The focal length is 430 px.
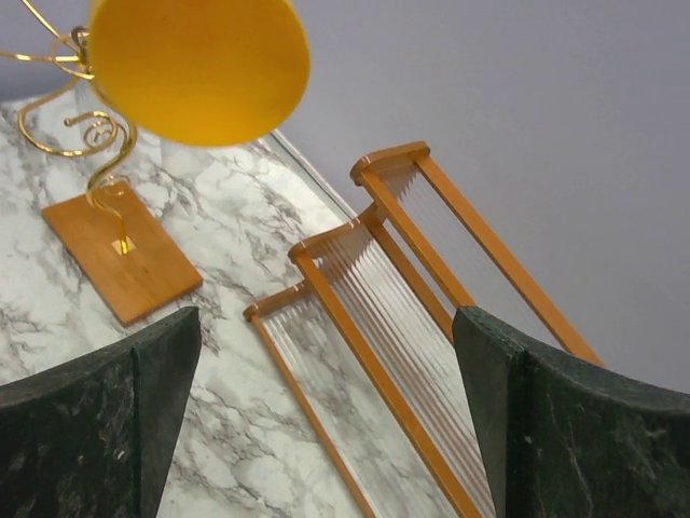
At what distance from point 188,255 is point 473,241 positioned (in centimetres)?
42.3

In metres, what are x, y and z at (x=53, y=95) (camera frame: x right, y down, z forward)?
(-0.486, -0.273, 0.693)

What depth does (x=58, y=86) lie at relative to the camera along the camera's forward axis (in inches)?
29.59

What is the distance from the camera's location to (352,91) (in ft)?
2.282

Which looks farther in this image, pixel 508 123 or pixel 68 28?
pixel 68 28

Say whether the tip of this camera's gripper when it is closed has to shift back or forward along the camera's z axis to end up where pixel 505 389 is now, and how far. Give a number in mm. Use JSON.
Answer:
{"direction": "back", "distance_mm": 45}

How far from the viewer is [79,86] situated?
2.465 feet

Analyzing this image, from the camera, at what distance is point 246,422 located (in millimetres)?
547

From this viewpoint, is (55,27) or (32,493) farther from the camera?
(55,27)

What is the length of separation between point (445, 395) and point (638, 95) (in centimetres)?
47.1

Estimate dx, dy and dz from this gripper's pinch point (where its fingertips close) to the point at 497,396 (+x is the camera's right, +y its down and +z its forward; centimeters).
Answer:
(4.6, 1.7, -4.0)

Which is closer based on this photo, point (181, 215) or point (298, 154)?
point (181, 215)

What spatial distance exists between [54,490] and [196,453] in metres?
0.496

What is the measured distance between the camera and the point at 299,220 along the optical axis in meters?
0.757

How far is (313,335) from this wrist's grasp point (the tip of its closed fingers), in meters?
0.508

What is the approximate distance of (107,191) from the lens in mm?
635

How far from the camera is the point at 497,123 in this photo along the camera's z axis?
1.818 ft

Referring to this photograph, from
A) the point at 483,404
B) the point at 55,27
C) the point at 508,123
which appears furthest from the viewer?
the point at 55,27

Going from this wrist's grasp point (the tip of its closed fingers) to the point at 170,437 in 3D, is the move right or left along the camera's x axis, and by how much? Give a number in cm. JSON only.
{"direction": "left", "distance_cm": 4.4}

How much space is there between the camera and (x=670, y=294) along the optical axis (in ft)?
1.655

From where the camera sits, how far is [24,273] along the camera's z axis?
0.552 m

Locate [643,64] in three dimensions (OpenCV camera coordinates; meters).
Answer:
(0.300, -0.199, 0.425)

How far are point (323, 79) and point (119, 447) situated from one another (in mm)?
722

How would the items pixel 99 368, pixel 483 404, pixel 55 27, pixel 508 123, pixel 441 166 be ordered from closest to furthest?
pixel 99 368 → pixel 483 404 → pixel 508 123 → pixel 441 166 → pixel 55 27

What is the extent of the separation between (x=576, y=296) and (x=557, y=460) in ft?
1.907

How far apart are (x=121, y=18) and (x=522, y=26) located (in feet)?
1.575

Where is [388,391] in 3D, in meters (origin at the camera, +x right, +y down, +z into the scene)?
(0.045, 0.142, 0.463)
